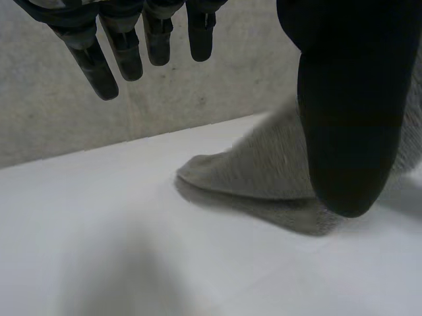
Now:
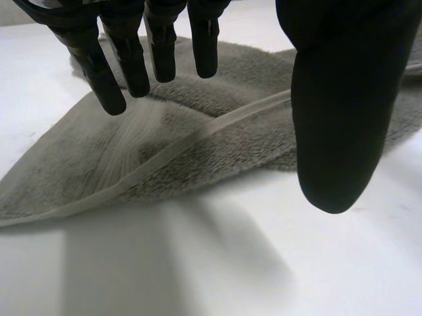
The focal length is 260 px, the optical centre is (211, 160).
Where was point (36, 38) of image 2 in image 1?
[1, 196]
